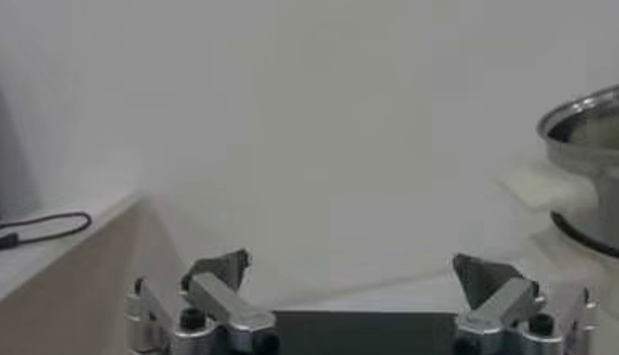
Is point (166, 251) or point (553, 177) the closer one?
point (553, 177)

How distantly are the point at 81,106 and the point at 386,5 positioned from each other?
420 mm

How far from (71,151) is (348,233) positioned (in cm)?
38.7

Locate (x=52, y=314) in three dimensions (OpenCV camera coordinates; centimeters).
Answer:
(-36.5, 19.2, 78.3)

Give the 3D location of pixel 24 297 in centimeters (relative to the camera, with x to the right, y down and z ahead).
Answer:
(-40.1, 16.8, 77.6)

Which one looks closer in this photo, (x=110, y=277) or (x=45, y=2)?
(x=45, y=2)

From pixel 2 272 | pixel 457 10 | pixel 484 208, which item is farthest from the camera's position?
pixel 484 208

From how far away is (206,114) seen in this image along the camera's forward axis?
2.270 ft

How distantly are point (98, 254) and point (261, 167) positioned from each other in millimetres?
261

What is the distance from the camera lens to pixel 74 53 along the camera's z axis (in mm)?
688

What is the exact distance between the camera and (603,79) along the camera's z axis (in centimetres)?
63.7

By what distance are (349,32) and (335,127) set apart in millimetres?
122

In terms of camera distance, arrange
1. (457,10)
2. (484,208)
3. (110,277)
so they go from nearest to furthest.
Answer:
(457,10) < (484,208) < (110,277)

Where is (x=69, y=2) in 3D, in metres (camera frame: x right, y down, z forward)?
(-0.307, -0.225, 0.672)

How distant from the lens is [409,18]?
640 mm

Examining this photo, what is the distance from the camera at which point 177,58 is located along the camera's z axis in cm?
67.8

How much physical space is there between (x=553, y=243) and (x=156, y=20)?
0.529 m

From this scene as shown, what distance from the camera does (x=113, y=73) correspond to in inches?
27.15

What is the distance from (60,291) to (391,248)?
0.468m

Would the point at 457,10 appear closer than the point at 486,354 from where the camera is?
No

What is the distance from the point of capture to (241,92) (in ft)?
2.234

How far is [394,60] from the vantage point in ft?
2.147

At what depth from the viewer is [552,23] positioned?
0.626 metres
